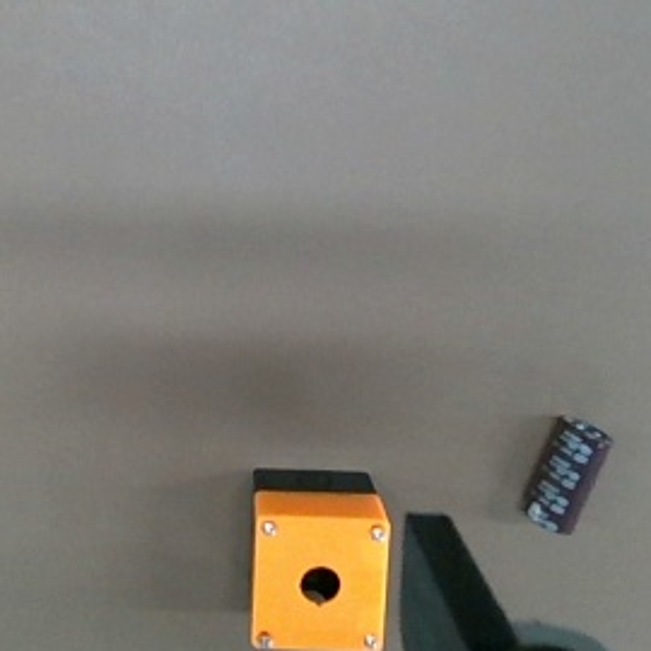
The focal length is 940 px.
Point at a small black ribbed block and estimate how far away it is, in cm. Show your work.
Location: (567, 473)
Opposite edges: (543, 527), (587, 422)
Size in pixels = √((587 − 543)² + (527 − 422)²) = 114 px
Real size ≈ 6.6 cm
Distance from the camera = focal length × real size ÷ size in pixels = 940 × 6.6 ÷ 114 = 54.4 cm
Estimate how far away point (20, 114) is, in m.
0.54
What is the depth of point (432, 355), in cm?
55.0
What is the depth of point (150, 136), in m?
0.54
